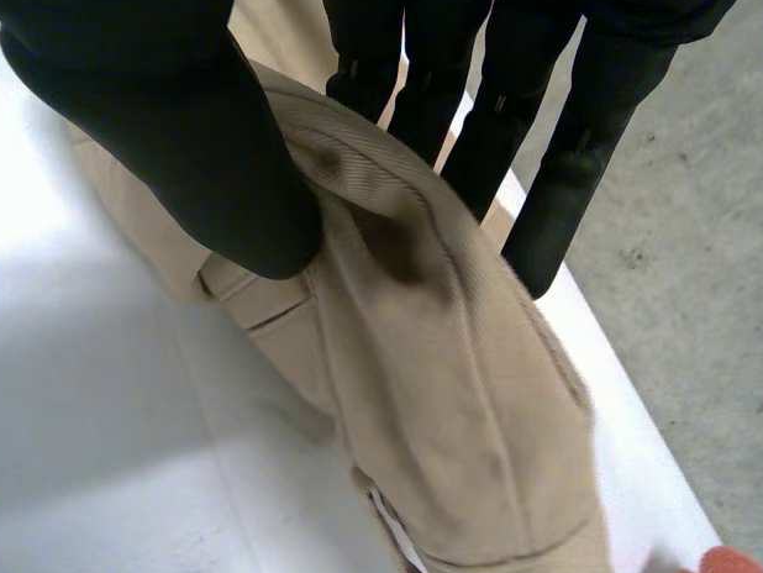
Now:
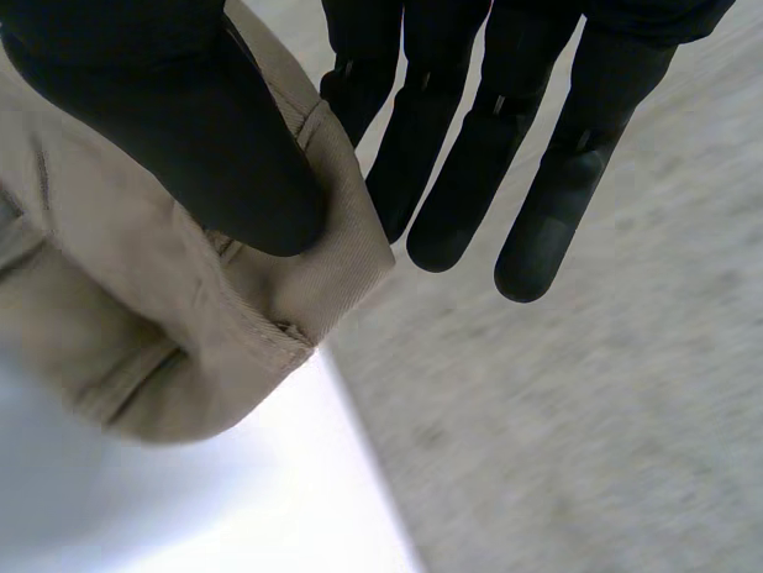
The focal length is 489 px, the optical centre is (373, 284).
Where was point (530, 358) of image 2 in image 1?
[743, 176]
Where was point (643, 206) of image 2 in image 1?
out of view
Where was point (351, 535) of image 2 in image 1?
[569, 333]
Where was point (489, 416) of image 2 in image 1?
[695, 236]
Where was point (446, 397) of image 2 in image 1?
[649, 221]
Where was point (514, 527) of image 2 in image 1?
[719, 332]
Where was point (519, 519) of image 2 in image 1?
[724, 325]
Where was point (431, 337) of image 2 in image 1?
[632, 168]
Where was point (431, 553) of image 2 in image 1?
[635, 356]
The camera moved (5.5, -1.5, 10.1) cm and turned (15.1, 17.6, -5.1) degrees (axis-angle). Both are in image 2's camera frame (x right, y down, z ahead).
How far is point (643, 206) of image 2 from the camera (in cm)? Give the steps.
In image 1: out of view, so can't triangulate
Estimated depth ≈ 49.4 cm
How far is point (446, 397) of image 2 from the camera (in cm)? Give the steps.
In image 1: (649, 221)
Lens distortion: small
Corrected for the turn = (649, 221) rotated by (-15.1, -17.6, 5.1) degrees = (475, 367)
Parallax in y = 367 − 397 = -30 px
Pixels from centre = 367 − 284 = 83 px
Depth = (focal length × move down − pixels from centre × move ahead) ÷ parallax = (489 × (-1.5) − 83 × 10.1) ÷ (-30) = (-733.5 − 838.3) ÷ (-30) = -1571.8 ÷ (-30) = 52.4 cm
